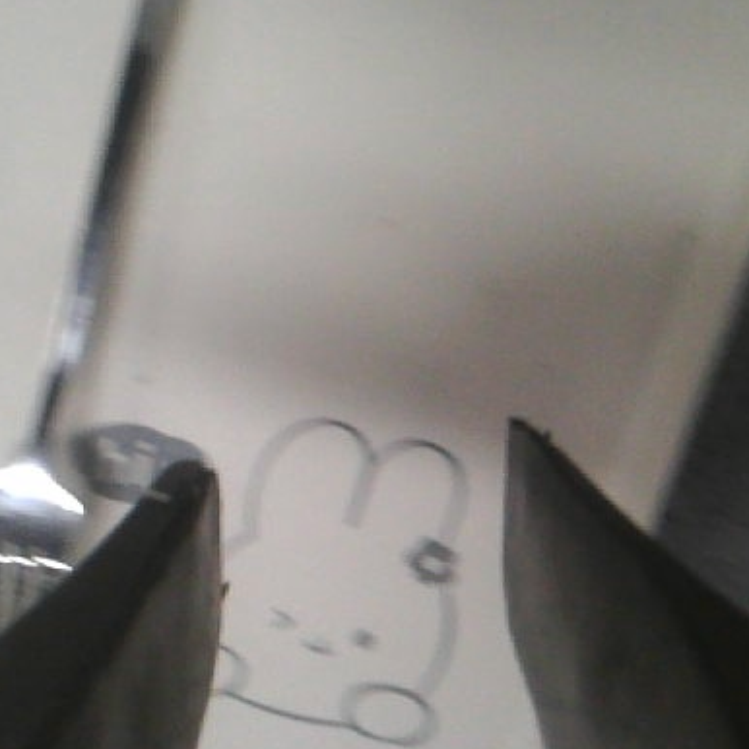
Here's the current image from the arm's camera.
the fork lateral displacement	Left: 76 millimeters
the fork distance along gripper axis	79 millimeters
